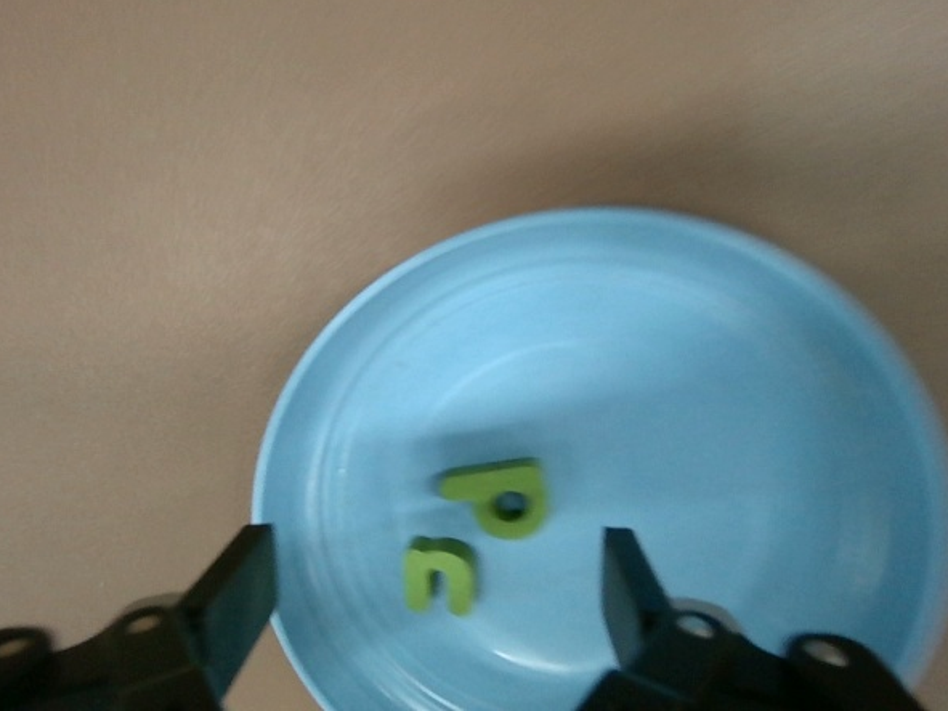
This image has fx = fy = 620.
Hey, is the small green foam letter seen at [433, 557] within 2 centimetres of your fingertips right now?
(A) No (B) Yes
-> A
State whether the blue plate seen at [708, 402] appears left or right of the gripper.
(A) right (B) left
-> A
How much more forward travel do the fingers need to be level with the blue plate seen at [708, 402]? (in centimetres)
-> 3.0 centimetres
